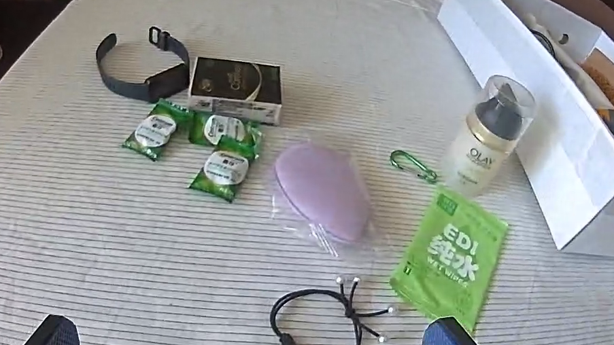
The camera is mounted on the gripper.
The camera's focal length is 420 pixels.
(1) If you swept your gaze across the photo from one side edge to the other, which edge, left or right, should you start from to reach the small green packet seen at (443, 275) as late as possible?
(A) right
(B) left
Solution: B
(2) To hold on to the small green packet seen at (443, 275) for as long as possible while panning, which way should the camera go, left or right?
(A) right
(B) left
Solution: A
